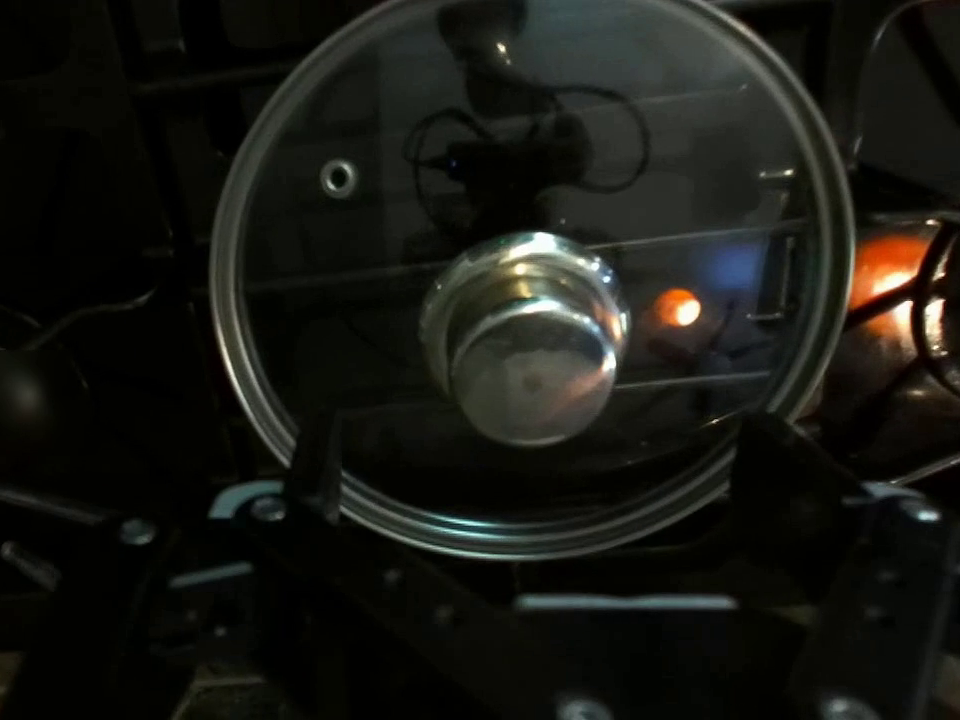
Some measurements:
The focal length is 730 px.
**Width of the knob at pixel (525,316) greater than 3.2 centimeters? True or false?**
true

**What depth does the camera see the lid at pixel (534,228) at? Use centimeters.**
23.6 centimeters

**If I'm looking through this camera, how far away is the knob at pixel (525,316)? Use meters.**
0.201 meters

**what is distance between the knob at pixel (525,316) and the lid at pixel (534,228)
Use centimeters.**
4.7 centimeters

